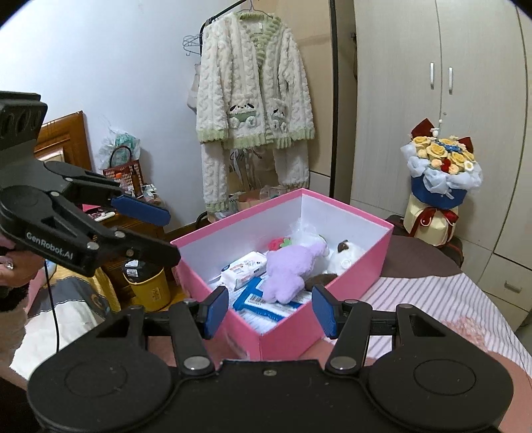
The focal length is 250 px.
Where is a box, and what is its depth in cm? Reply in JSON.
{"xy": [211, 247], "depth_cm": 39.1}
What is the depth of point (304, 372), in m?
0.05
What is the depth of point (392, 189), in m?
0.93
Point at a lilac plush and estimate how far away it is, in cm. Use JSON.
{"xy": [292, 262], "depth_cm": 36.8}
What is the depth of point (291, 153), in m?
1.24
